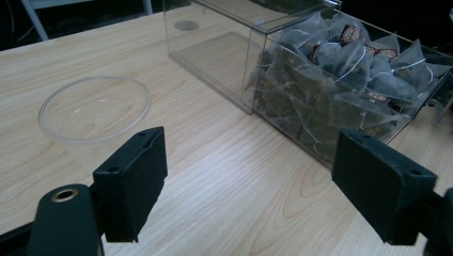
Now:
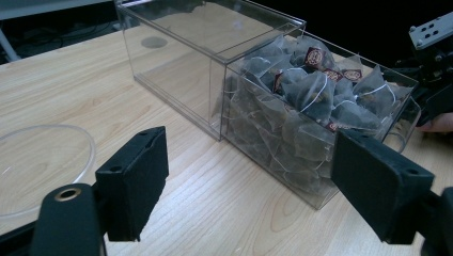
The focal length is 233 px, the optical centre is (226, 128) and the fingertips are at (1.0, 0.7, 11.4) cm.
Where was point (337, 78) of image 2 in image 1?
[373, 53]
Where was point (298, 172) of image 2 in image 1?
[329, 142]
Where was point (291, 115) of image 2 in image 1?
[327, 84]
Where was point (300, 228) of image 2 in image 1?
[329, 196]
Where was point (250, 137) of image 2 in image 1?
[282, 109]
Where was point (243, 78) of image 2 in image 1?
[281, 48]
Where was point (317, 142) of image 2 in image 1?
[353, 109]
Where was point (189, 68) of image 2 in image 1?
[222, 49]
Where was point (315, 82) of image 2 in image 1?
[352, 53]
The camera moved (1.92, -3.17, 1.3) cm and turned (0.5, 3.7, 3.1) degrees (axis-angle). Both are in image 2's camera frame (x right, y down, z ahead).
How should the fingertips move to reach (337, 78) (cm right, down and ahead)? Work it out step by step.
In image 1: (373, 53)
Lens distortion: small
Corrected for the turn = (373, 53) rotated by (-0.5, -3.7, -3.1) degrees = (348, 51)
Disparity in y = 51 - 78 = -27 px
Pixels from centre = 51 - 128 = -77 px
Depth = (focal length × move down - pixels from centre × move ahead) / disparity = (233 × (-3.17) - (-77) × 1.3) / (-27) = (-738.61 - (-100.1)) / (-27) = -638.51 / (-27) = 23.6 cm
Right of the camera = (x - centre x) × depth / focal length = (337 - 226) × 23.6 / 233 = 11.2 cm
Down from the camera = (y - centre y) × depth / focal length = (78 - 128) × 23.6 / 233 = -5.1 cm
Offset = (right, down, depth) - fingertips = (11.2, -5.1, 23.6) - (1.0, 0.7, 11.4) = (10.2, -5.8, 12.2) cm
If I closed now, would that point be between the fingertips? no
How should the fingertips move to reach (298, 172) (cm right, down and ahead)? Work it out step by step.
In image 1: (329, 142)
Lens distortion: small
Corrected for the turn = (329, 142) rotated by (-0.5, -3.7, -3.1) degrees = (312, 139)
Disparity in y = 139 - 172 = -33 px
Pixels from centre = 139 - 128 = 11 px
Depth = (focal length × move down - pixels from centre × move ahead) / disparity = (233 × (-3.17) - 11 × 1.3) / (-33) = (-738.61 - 14.3) / (-33) = -752.91 / (-33) = 22.8 cm
Right of the camera = (x - centre x) × depth / focal length = (298 - 226) × 22.8 / 233 = 7.0 cm
Down from the camera = (y - centre y) × depth / focal length = (172 - 128) × 22.8 / 233 = 4.3 cm
Offset = (right, down, depth) - fingertips = (7.0, 4.3, 22.8) - (1.0, 0.7, 11.4) = (6.0, 3.6, 11.4) cm
If I closed now, would that point be between the fingertips? no
